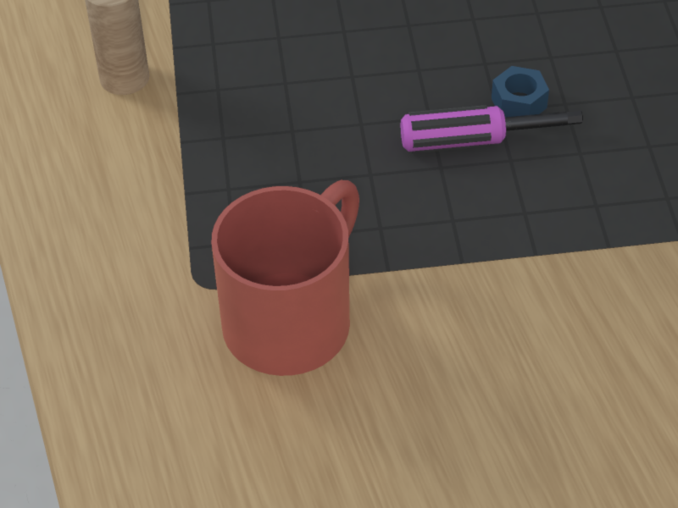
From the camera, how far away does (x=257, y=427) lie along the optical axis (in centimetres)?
87.2

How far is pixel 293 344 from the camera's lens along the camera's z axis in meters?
0.87

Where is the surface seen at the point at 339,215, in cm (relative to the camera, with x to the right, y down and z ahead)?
(0.0, -2.1, 86.7)

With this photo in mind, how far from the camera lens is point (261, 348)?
877 mm

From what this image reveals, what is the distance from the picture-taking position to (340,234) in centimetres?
87.2

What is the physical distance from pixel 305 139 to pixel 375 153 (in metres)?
0.05

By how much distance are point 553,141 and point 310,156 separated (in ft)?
0.51

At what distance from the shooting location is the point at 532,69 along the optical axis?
102.6 centimetres

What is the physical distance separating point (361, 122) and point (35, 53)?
9.13 inches

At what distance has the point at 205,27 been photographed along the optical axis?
3.552 ft

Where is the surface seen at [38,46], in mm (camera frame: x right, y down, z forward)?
(-205, -142, 1073)

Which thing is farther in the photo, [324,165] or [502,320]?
[324,165]

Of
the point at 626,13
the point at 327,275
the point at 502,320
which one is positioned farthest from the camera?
the point at 626,13

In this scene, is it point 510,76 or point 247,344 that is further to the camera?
point 510,76

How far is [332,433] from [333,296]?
0.250 ft

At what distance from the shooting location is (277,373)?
89.2 cm

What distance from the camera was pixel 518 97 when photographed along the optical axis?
101.0 centimetres
